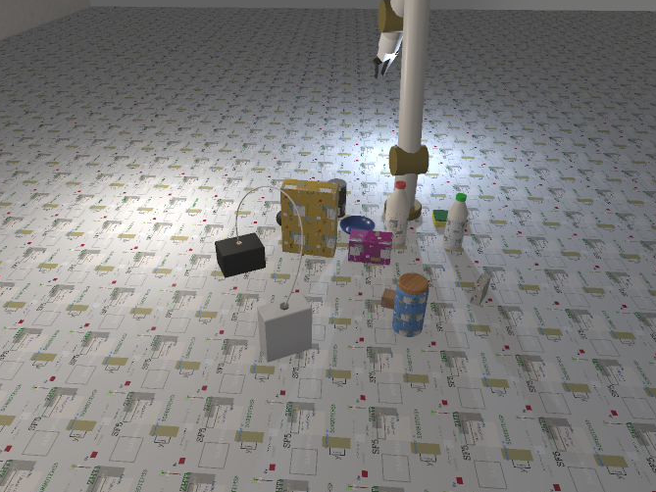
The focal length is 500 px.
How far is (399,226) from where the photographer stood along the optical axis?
1.510m

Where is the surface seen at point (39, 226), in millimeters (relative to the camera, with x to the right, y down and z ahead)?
(-960, -63, 1611)

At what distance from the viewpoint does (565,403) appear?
108.7 centimetres

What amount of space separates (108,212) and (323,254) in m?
0.789

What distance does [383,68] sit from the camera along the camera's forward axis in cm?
185.3

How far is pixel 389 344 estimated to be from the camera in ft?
3.983

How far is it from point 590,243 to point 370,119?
4.117 feet

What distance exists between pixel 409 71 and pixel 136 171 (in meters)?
1.146

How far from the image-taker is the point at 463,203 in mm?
1474

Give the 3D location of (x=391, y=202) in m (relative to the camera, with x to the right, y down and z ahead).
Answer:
(0.188, -0.129, 1.480)

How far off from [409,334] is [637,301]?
2.135 ft

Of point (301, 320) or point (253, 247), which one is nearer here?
point (301, 320)

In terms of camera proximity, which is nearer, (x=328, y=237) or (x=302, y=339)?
(x=302, y=339)

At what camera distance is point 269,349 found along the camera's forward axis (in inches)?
44.53

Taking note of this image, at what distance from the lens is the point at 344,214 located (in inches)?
66.98

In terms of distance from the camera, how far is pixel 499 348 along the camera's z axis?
1214 mm

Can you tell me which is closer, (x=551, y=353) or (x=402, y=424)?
(x=402, y=424)
